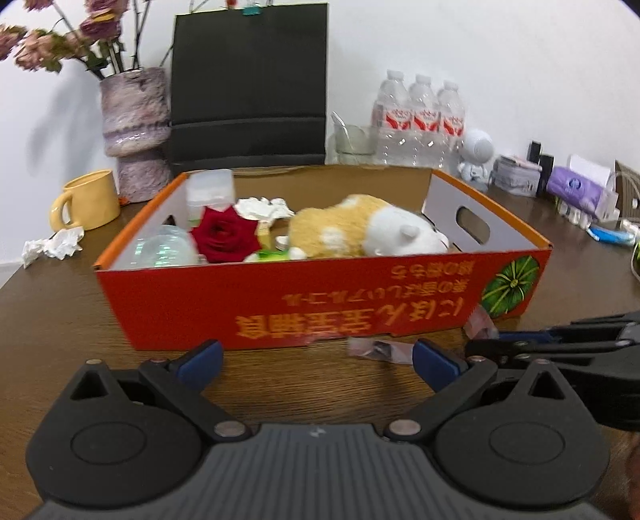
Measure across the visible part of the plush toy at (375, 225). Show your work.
True span ≈ 12.0 cm
Edges: (289, 227), (430, 224)
Span in pixels = √((430 − 289)² + (227 − 224)²) = 141 px
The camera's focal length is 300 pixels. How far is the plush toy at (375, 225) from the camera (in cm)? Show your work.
Distance = focal length × true span ÷ span in pixels = 300 × 12.0 ÷ 141 = 25.5 cm
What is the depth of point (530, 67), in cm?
48.7
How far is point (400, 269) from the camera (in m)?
0.171
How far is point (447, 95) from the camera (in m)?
0.506
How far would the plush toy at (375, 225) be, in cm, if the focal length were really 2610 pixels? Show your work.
Distance = focal length × true span ÷ span in pixels = 2610 × 12.0 ÷ 141 = 222.1 cm
